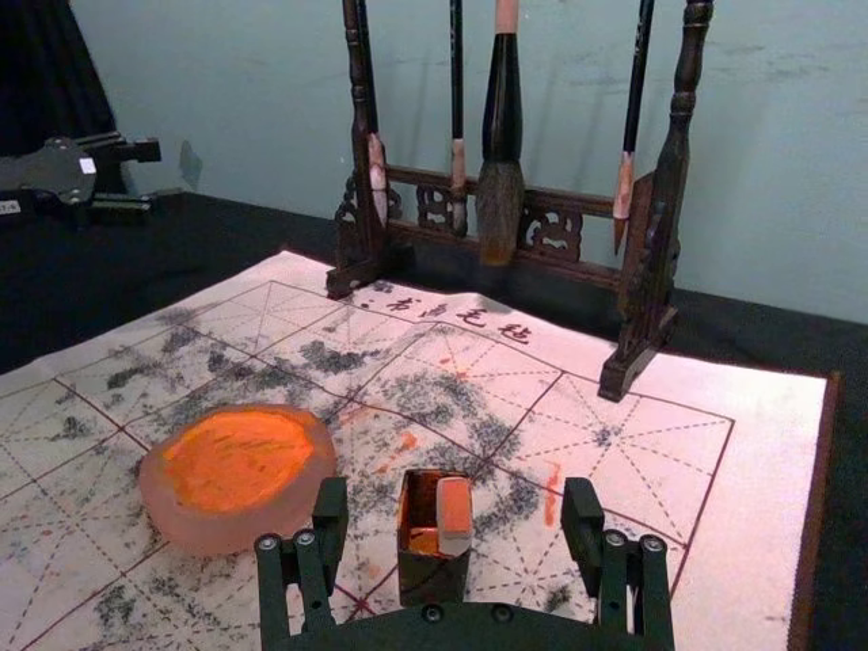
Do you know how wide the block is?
I'd estimate 1.2 centimeters.
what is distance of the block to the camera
I'd say 18.0 centimeters.
